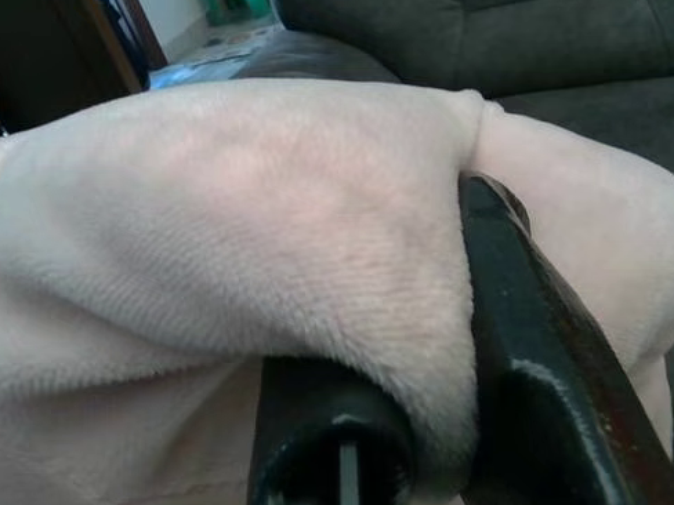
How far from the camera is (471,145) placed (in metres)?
0.099

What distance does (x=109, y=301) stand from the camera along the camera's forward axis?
6.3 centimetres

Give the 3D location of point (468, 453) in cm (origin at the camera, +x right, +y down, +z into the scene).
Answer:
(1.4, 2.2, 6.0)

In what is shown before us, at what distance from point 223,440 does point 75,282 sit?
0.099 feet

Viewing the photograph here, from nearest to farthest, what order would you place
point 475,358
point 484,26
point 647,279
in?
1. point 475,358
2. point 647,279
3. point 484,26

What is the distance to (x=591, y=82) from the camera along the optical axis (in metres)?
0.777

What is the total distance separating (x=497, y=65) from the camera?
796mm

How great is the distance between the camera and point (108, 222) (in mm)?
63

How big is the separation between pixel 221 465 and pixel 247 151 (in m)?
0.046

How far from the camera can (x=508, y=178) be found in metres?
0.098

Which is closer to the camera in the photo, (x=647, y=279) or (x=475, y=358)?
(x=475, y=358)

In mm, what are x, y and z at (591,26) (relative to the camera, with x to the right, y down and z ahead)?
(345, -307, 743)

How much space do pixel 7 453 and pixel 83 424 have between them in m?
0.014

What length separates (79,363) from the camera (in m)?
0.068

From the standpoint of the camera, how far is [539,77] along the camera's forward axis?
79.1cm

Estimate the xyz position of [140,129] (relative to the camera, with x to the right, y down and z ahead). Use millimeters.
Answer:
(-24, -15, 68)

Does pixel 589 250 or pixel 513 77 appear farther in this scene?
pixel 513 77

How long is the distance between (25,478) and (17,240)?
36 millimetres

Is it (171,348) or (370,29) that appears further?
(370,29)

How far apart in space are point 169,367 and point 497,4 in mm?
830

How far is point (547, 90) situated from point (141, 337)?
2.747 ft

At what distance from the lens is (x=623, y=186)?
9.3 centimetres

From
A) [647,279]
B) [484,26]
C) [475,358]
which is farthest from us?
[484,26]
